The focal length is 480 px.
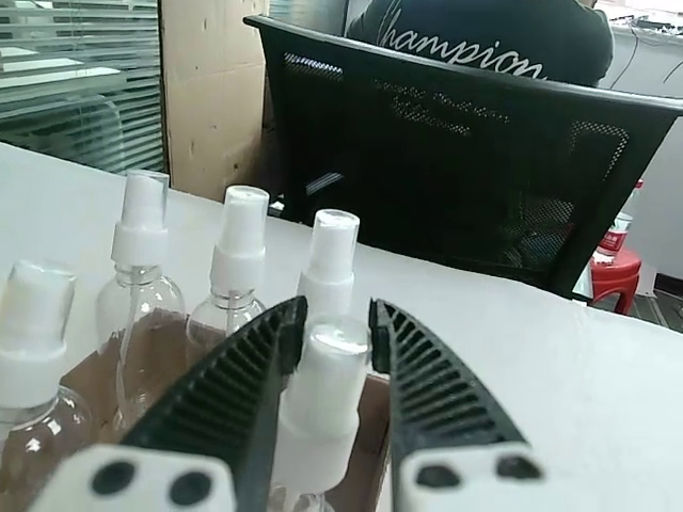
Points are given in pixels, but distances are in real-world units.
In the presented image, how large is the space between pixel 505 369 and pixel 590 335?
0.421 ft

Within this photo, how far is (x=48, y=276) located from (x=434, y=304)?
1.204 ft

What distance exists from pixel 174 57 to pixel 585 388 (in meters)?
1.044

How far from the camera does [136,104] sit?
1037 mm

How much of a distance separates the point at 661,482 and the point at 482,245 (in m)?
0.347

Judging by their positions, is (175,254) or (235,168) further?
(235,168)

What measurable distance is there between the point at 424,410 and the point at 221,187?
53.74 inches

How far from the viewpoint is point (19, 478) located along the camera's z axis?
0.514 ft

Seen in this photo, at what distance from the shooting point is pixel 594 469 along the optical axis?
320mm

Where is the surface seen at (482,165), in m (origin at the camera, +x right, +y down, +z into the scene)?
(0.154, -0.105, 0.559)

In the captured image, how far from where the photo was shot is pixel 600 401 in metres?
0.384

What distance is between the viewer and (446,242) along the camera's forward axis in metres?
0.640

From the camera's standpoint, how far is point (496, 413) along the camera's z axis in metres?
0.092

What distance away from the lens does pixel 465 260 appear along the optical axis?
0.646 meters

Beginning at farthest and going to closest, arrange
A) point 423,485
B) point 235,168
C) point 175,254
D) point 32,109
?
point 235,168, point 32,109, point 175,254, point 423,485

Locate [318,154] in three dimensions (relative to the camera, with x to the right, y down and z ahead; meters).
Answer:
(-0.042, -0.135, 0.634)

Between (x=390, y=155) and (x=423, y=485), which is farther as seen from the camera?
(x=390, y=155)

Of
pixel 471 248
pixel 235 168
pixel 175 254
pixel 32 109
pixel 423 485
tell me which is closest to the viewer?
pixel 423 485

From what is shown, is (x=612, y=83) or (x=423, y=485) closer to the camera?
(x=423, y=485)

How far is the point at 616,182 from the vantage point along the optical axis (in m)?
0.513

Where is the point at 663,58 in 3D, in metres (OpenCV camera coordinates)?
(1.139, -0.723, 1.749)

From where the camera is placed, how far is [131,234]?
0.696 feet

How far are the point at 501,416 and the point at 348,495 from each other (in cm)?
20.3
